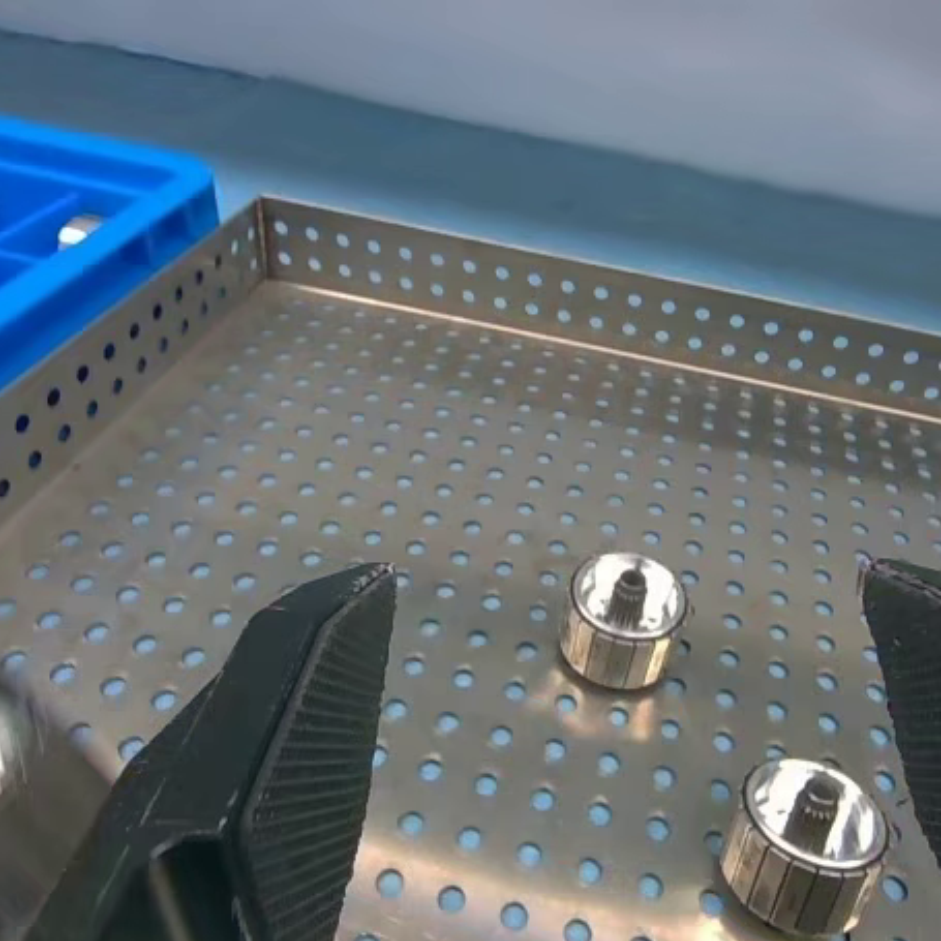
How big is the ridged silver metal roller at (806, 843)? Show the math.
Real size ≈ 4.0 cm
Opposite edges: (780, 930), (830, 768)
Apparent size = √((830 - 780)² + (930 - 768)²) = 170 px
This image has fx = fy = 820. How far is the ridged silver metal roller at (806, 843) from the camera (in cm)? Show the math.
Depth = focal length · real size / apparent size = 820 · 4.0 / 170 = 19.3 cm
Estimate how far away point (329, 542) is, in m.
0.28
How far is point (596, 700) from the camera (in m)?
0.25
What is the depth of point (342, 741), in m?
0.08
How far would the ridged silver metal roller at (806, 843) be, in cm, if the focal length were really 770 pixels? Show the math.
Depth = focal length · real size / apparent size = 770 · 4.0 / 170 = 18.1 cm
